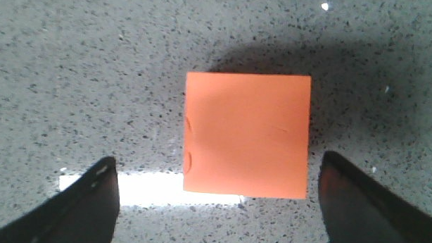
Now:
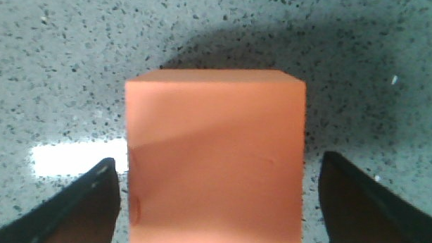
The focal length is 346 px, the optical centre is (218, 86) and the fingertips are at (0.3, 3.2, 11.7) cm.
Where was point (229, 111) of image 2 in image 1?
[256, 95]
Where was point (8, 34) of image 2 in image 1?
[94, 46]
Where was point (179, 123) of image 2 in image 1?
[222, 102]
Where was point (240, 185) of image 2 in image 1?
[262, 147]
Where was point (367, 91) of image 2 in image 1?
[365, 98]
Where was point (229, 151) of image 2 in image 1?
[255, 123]
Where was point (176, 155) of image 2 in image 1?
[218, 124]
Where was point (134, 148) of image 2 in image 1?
[190, 119]
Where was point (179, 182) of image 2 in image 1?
[220, 143]
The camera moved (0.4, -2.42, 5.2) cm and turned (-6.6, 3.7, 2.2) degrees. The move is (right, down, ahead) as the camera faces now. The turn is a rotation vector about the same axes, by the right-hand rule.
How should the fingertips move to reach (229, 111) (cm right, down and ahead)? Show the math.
Match in image 1: (256, 95)
Lens distortion: small
Corrected for the turn = (256, 95) rotated by (6.6, -3.7, -2.2) degrees = (233, 54)
Shift in y = 54 − 111 = -57 px
Pixels from centre = 54 − 86 = -32 px
Depth = (focal length × move down − pixels from centre × move ahead) ÷ shift = (346 × (-2.42) − (-32) × 5.2) ÷ (-57) = (-837.32 − (-166.4)) ÷ (-57) = -670.92 ÷ (-57) = 11.8 cm
Right of the camera = (x − centre x) × depth ÷ focal length = (229 − 218) × 11.8 ÷ 346 = 0.4 cm
Down from the camera = (y − centre y) × depth ÷ focal length = (111 − 86) × 11.8 ÷ 346 = 0.9 cm
Offset = (right, down, depth) − fingertips = (0.4, 0.9, 11.8) − (0.3, 3.2, 11.7) = (0.1, -2.3, 0.1) cm
Is that point where the fingertips would close? no
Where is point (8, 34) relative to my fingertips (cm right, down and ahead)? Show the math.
Match in image 1: (94, 46)
Lens distortion: small
Corrected for the turn = (94, 46) rotated by (6.6, -3.7, -2.2) degrees = (63, 9)
Shift in x = 63 − 8 = 55 px
Pixels from centre = 63 − 218 = -155 px
Depth = (focal length × move right − pixels from centre × move ahead) ÷ shift = (346 × 0.4 − (-155) × 5.2) ÷ 55 = (138.4 − (-806)) ÷ 55 = 944.4 ÷ 55 = 17.2 cm
Right of the camera = (x − centre x) × depth ÷ focal length = (8 − 218) × 17.2 ÷ 346 = -10.4 cm
Down from the camera = (y − centre y) × depth ÷ focal length = (34 − 86) × 17.2 ÷ 346 = -2.6 cm
Offset = (right, down, depth) − fingertips = (-10.4, -2.6, 17.2) − (0.3, 3.2, 11.7) = (-10.7, -5.8, 5.5) cm
Is that point where the fingertips would close? no
